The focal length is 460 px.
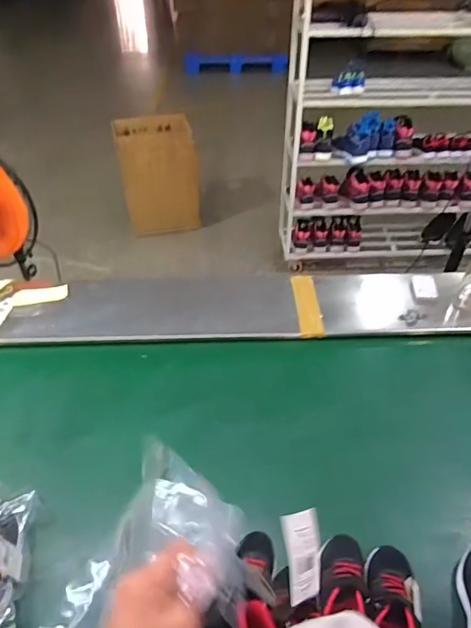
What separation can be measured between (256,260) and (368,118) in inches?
32.34

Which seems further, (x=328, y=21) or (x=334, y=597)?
(x=328, y=21)

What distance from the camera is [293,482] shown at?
119.4 cm

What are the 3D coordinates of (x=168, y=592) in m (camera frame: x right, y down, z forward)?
(-0.047, 0.197, 0.297)

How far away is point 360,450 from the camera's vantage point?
1.186 metres

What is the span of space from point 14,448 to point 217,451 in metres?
0.503

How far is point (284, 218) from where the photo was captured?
2.338m

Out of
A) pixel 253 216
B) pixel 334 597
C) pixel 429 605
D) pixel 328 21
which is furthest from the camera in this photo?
pixel 253 216

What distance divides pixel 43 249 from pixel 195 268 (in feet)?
3.855

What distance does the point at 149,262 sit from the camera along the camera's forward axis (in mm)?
2675

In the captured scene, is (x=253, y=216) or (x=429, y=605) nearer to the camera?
(x=429, y=605)

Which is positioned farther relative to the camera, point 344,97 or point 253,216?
point 253,216

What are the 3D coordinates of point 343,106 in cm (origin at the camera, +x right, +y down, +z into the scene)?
(43.3, -80.5, 200.2)

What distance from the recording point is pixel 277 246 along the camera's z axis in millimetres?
2433

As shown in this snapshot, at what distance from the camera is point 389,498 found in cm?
114.9

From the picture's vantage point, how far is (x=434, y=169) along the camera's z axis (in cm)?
223.0

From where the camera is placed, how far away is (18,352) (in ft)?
3.523

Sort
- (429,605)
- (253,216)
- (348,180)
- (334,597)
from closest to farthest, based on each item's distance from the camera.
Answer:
(334,597), (429,605), (348,180), (253,216)

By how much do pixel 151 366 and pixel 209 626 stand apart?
0.784 meters

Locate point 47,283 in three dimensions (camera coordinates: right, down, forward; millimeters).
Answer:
(-617, -88, 1556)

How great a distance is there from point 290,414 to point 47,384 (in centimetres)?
61.0

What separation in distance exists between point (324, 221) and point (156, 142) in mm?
896

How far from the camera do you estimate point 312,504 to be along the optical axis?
117.8 cm
